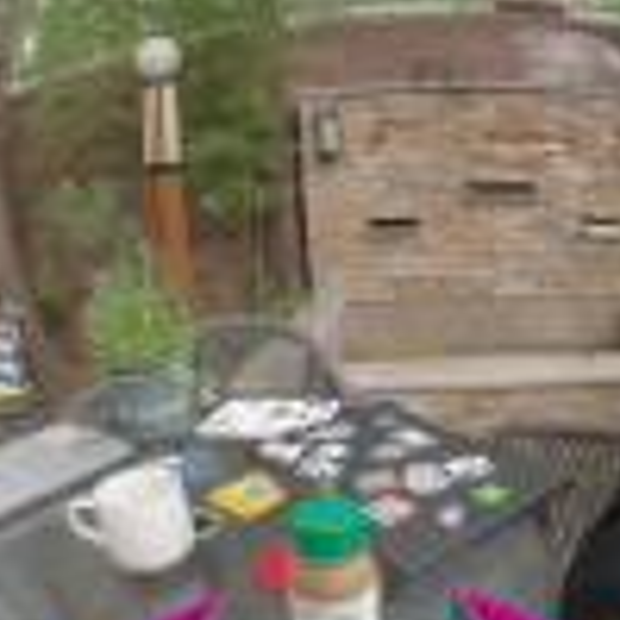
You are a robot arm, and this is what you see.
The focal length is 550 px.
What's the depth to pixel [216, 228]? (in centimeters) 362.8 cm, roughly.
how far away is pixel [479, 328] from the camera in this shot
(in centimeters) Around 354.8 cm.
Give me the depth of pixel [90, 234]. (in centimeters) Somewhere near 277.2 cm.
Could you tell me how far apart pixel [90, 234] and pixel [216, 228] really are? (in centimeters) 102.3 cm
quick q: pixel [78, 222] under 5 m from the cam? yes
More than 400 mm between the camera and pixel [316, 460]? yes
